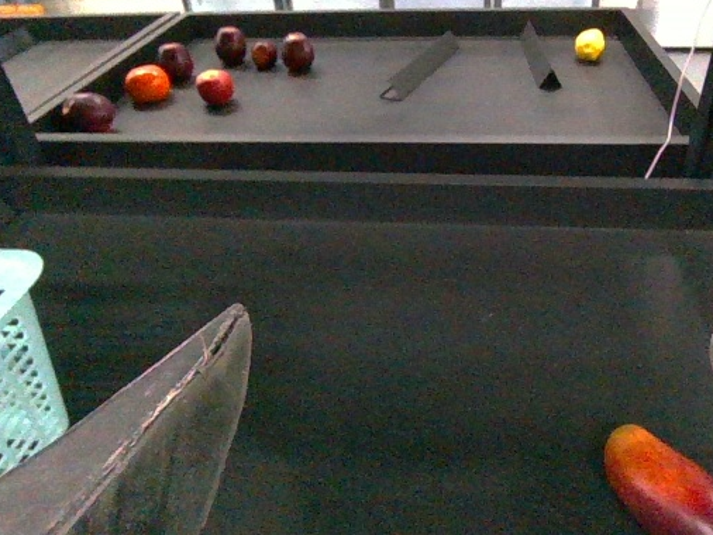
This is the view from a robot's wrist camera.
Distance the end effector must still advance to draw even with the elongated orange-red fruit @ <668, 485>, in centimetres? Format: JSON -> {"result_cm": 19.8}
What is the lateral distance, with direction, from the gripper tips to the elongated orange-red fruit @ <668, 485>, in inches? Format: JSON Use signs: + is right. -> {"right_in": 7.1}
